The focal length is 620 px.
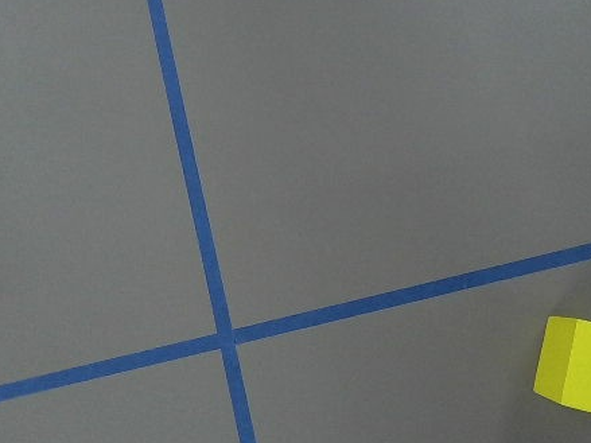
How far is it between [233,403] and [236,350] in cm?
3.3

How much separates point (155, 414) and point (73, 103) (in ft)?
0.712

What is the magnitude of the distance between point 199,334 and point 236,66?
18.3 cm

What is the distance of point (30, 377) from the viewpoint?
1.378 ft

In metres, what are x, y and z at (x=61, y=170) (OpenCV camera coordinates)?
(-0.159, -0.035, 0.431)

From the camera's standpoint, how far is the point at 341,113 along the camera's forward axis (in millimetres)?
424

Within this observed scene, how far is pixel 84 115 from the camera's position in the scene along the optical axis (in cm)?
43.4

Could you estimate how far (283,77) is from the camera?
42.8 cm

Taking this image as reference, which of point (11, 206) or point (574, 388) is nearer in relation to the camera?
point (574, 388)

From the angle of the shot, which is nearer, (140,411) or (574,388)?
(574,388)

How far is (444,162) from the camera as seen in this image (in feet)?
1.368

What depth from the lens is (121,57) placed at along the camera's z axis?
0.436 meters

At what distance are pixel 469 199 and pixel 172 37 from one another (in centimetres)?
23.3

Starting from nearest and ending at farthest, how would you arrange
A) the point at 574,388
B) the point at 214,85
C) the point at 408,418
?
1. the point at 574,388
2. the point at 408,418
3. the point at 214,85

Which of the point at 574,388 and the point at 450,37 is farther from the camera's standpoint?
the point at 450,37

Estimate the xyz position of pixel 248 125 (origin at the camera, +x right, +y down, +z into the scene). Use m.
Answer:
(-0.032, -0.065, 0.427)

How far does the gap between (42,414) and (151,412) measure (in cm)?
7.2

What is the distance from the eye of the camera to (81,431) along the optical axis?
0.415m

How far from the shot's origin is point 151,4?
1.438ft

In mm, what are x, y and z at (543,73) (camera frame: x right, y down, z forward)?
(169, -101, 419)

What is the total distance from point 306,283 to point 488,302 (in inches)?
4.72

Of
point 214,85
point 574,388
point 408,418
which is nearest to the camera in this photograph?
point 574,388

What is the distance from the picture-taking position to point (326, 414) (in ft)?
1.336
